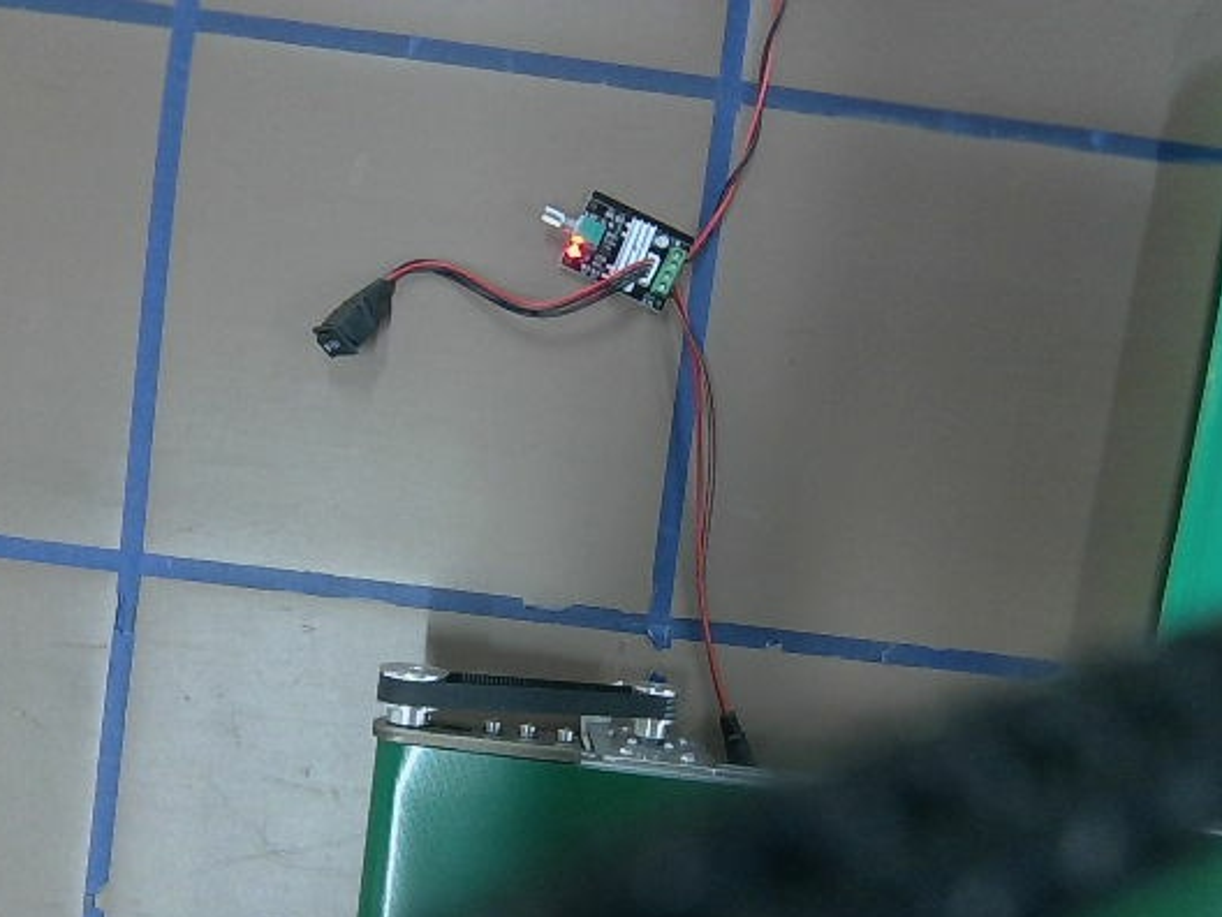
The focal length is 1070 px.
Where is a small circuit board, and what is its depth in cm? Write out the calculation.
Position in the image: (609, 237)
Endpoints: (565, 222), (680, 276)
Size in the image = √((680 − 565)² + (276 − 222)²) = 127 px
Actual size ≈ 5.5 cm
Distance = focal length × actual size / size in the image = 1070 × 5.5 / 127 = 46.3 cm
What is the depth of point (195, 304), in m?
0.47
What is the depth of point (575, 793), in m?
0.41
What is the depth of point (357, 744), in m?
0.48
